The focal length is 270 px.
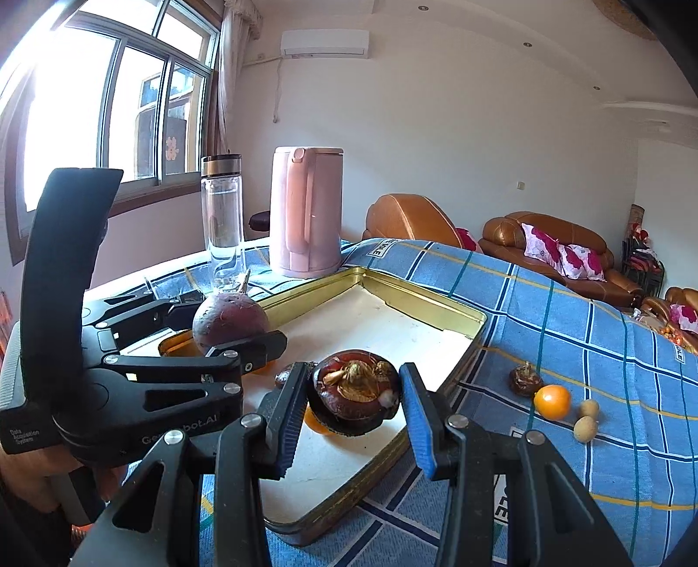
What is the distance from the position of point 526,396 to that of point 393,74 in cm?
273.0

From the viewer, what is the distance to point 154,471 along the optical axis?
1.89 inches

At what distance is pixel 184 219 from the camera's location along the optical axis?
1443 millimetres

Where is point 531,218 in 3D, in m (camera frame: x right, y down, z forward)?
(1.826, -0.840, 2.195)

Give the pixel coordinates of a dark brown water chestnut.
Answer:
(356, 391)

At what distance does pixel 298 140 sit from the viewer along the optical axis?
6.968ft

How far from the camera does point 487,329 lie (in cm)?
33.1

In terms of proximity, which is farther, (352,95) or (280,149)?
(352,95)

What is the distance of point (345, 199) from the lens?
239.5cm

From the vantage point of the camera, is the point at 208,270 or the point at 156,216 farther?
the point at 156,216

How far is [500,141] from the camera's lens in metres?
2.062

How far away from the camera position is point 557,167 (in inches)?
82.39

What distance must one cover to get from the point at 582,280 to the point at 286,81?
3330 millimetres

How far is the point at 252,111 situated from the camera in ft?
6.368

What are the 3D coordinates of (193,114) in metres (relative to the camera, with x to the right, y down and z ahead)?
(-1.293, -1.515, 1.501)

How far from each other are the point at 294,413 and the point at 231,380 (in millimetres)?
43

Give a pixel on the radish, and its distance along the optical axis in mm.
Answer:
[229, 321], 142 mm

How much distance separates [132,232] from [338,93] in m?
2.053

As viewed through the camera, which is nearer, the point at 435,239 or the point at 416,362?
the point at 416,362
